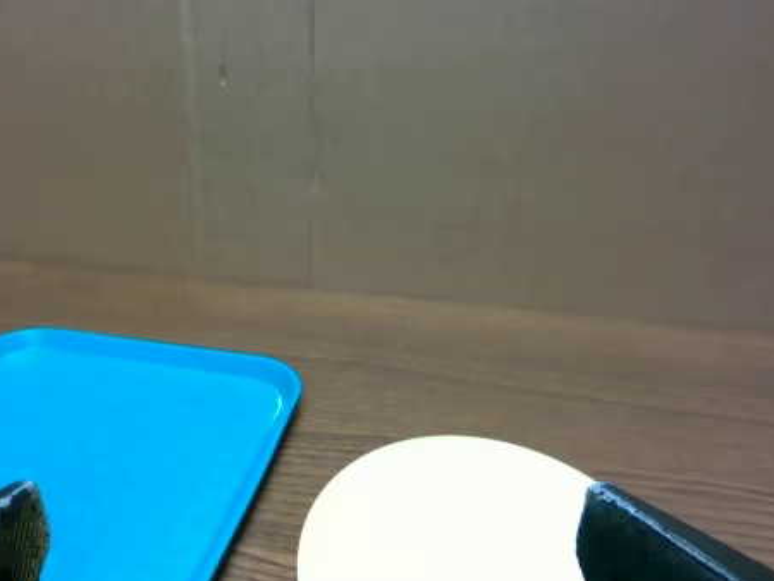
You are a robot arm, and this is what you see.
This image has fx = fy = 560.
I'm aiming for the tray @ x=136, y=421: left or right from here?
left

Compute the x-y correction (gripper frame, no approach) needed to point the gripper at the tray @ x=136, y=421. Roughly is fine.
13 cm left, 18 cm down

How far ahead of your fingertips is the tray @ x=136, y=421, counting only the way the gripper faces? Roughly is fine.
27 cm

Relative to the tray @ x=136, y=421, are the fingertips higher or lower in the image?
lower

